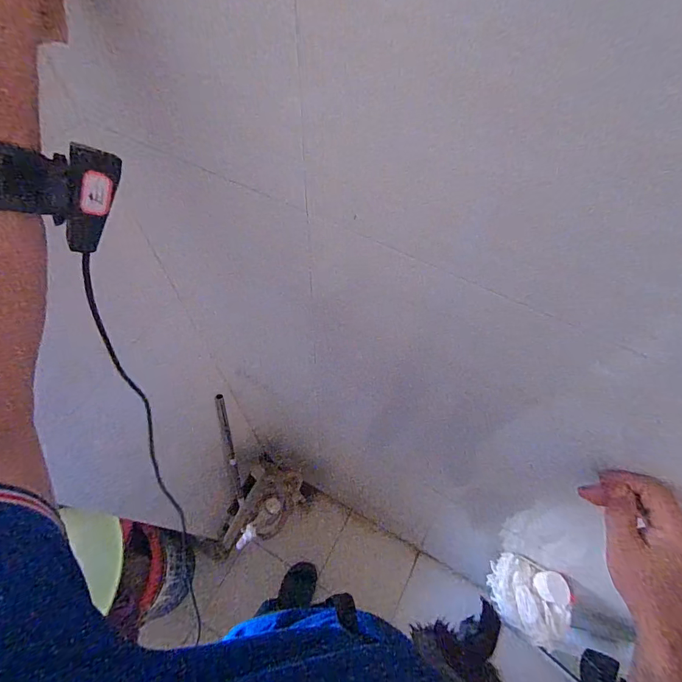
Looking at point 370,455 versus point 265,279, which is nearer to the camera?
point 265,279

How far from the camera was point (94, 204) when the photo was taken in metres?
0.27

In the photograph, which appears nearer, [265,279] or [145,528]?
[145,528]

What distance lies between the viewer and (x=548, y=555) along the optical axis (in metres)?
0.85

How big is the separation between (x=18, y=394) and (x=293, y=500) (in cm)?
142.6

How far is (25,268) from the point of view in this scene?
0.854 ft

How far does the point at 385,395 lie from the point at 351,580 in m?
0.75

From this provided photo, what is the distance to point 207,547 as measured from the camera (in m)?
1.45

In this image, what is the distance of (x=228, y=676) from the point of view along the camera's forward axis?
0.48m

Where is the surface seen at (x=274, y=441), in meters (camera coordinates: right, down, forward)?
(-0.264, 0.397, 1.536)

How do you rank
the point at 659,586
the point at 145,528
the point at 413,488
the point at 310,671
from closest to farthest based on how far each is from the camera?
the point at 659,586, the point at 310,671, the point at 145,528, the point at 413,488

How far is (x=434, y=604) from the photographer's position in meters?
1.49

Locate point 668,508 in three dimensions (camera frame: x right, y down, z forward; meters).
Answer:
(0.316, 0.161, 0.373)

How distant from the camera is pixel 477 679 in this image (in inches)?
53.69

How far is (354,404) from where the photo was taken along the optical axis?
159.4 cm

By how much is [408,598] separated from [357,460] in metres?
0.55

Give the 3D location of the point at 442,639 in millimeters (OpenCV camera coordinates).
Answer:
(375, 1104, 1435)

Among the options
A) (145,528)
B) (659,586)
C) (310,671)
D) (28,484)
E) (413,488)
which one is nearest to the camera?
(28,484)

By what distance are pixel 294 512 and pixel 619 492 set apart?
4.593ft

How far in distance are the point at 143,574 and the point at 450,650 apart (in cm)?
112.0

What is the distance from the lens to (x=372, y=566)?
5.143 ft

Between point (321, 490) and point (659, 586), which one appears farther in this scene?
point (321, 490)

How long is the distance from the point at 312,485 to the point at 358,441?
258mm
